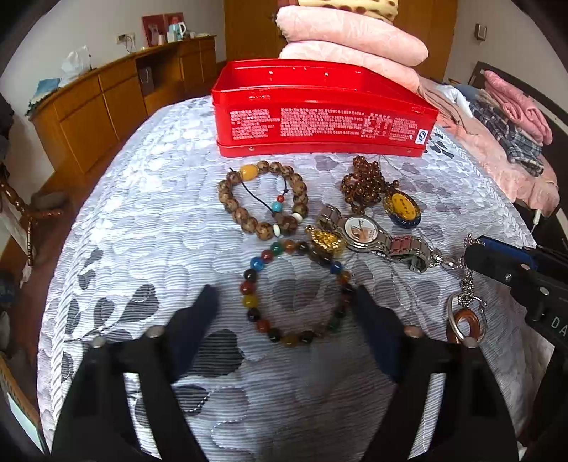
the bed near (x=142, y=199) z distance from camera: 16 centimeters
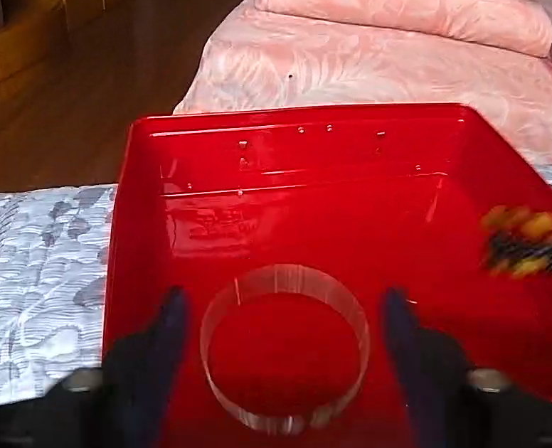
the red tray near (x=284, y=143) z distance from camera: 30 centimeters
